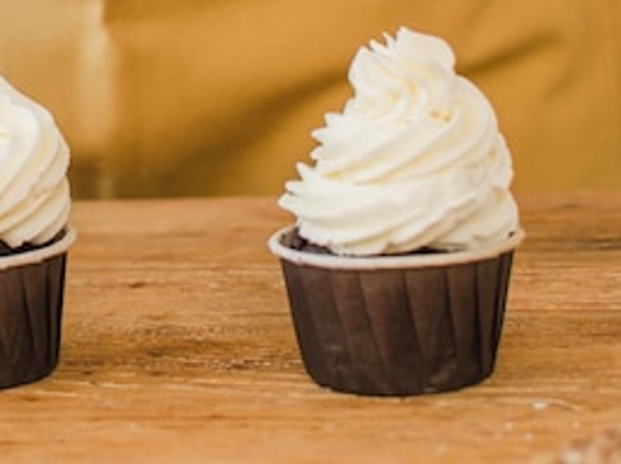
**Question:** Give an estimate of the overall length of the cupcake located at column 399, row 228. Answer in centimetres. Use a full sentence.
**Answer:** From one end to the other, the cupcake located at column 399, row 228 is roughly 9.2 centimetres.

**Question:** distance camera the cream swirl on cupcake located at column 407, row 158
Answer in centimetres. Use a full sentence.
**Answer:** The estimated depth of the cream swirl on cupcake located at column 407, row 158 from the camera is 80.3 centimetres.

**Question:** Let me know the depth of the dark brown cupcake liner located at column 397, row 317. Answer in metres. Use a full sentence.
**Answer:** The estimated depth of the dark brown cupcake liner located at column 397, row 317 from the camera is 0.784 metres.

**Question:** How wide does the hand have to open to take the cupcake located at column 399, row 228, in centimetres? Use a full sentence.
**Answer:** The cupcake located at column 399, row 228 is approximately 6.2 centimetres in width.

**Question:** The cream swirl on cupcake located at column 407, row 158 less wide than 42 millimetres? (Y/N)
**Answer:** N.

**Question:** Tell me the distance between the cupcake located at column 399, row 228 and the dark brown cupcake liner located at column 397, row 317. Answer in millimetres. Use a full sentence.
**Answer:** The distance separating the cupcake located at column 399, row 228 and the dark brown cupcake liner located at column 397, row 317 is roughly 26 millimetres.

